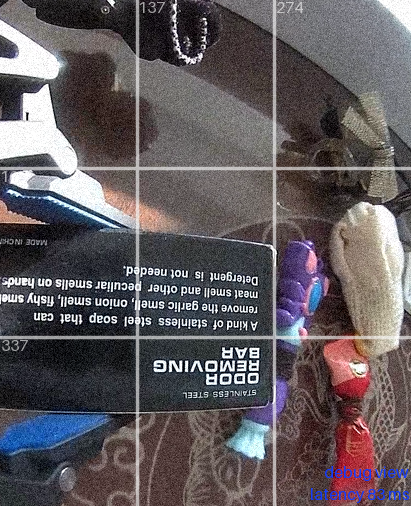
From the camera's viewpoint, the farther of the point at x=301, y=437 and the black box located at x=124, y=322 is the point at x=301, y=437.
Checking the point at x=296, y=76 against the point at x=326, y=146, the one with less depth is the point at x=326, y=146.
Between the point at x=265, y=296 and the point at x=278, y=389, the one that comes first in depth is the point at x=265, y=296.
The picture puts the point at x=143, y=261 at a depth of 9.9cm.
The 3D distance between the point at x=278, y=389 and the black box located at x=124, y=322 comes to 10.9cm.
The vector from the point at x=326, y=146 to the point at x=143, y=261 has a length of 17.7cm.
